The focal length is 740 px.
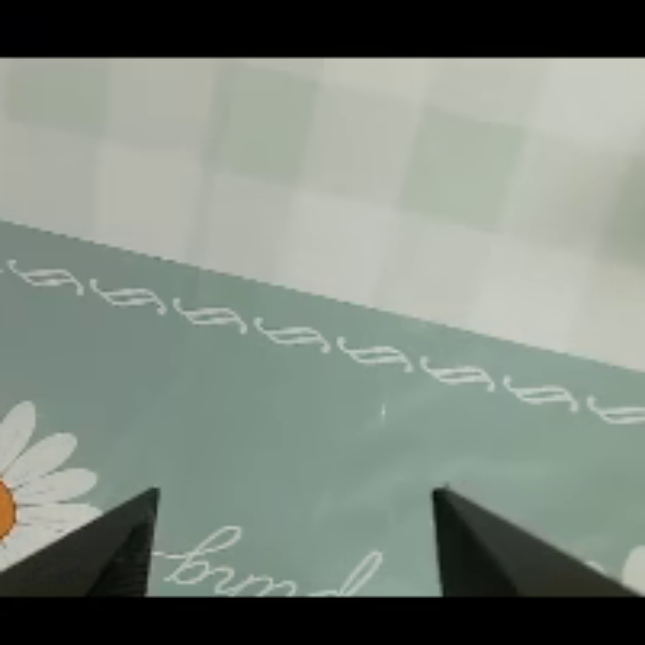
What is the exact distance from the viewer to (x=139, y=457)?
1.054 ft

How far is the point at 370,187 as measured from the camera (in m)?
0.293

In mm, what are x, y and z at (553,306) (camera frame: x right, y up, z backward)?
(93, 6, -302)

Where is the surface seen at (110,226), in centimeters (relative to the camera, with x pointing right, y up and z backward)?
(-8.6, 3.9, -29.9)

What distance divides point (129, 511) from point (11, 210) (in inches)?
6.97

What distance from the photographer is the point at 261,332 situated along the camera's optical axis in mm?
308

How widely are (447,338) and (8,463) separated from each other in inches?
7.97

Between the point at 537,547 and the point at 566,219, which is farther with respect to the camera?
the point at 566,219

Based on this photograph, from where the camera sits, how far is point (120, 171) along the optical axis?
0.294 meters

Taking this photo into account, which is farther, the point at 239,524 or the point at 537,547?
the point at 239,524

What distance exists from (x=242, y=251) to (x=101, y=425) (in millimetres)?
100

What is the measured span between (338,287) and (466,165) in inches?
2.68

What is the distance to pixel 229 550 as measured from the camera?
327 mm

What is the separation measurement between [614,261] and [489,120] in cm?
7.4

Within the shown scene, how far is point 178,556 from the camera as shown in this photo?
0.330 m

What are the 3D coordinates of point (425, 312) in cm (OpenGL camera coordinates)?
(4.2, 0.4, -30.4)

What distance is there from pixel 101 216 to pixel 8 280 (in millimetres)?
50

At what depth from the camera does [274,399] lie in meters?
0.314

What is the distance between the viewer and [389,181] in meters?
0.292

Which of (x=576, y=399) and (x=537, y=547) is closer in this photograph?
(x=537, y=547)

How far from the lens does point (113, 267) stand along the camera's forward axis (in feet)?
0.996
